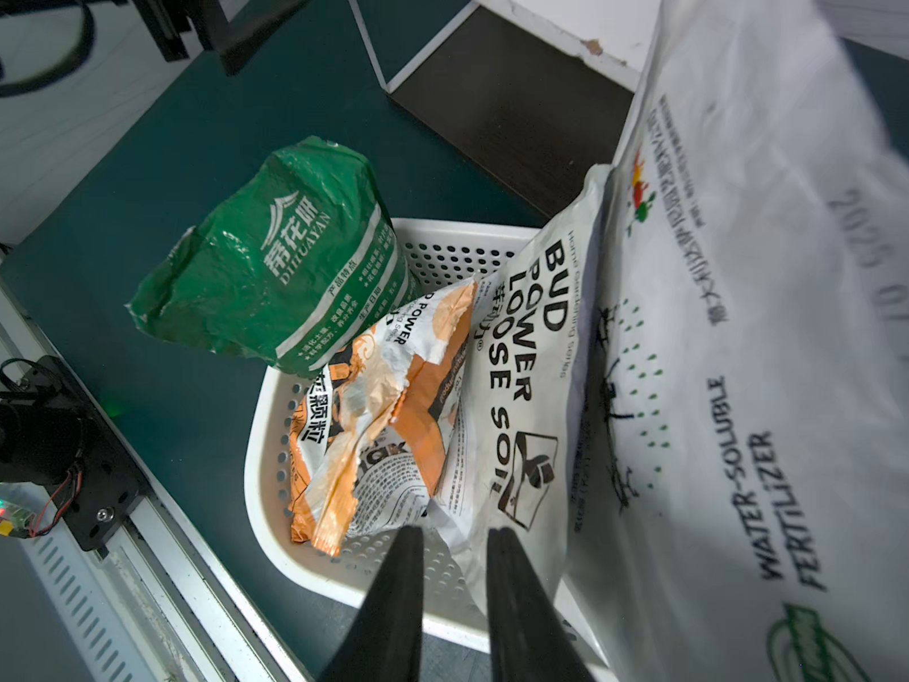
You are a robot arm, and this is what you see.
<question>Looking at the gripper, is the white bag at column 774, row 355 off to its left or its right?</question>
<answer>Should be right.</answer>
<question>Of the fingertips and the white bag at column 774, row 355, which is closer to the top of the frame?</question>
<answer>The white bag at column 774, row 355 is closer to the top edge than the fingertips.</answer>
